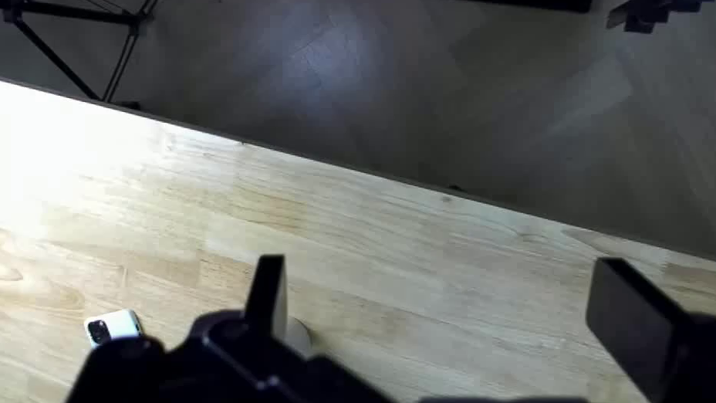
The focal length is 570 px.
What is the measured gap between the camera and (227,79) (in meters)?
1.33

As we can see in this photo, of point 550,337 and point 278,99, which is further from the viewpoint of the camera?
point 278,99

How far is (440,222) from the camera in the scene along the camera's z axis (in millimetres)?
596

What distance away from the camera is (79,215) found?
69.0 centimetres

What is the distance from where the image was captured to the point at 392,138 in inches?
50.03

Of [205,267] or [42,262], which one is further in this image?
[42,262]

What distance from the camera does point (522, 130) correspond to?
1.21m

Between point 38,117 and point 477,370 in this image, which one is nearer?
point 477,370

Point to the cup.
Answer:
(298, 336)

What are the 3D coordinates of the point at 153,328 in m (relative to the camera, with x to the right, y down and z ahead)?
(-0.259, 0.160, 0.702)

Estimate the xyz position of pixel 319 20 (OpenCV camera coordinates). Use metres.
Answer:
(-0.085, -0.400, 1.253)

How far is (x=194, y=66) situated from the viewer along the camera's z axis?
1.34m

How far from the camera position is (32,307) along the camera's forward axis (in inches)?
28.99

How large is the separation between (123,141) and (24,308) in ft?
0.94

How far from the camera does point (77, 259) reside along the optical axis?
70.4 centimetres

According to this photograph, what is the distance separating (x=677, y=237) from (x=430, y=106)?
0.57 metres

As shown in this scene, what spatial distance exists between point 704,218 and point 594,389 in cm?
74.2

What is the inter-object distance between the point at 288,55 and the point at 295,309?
30.84 inches
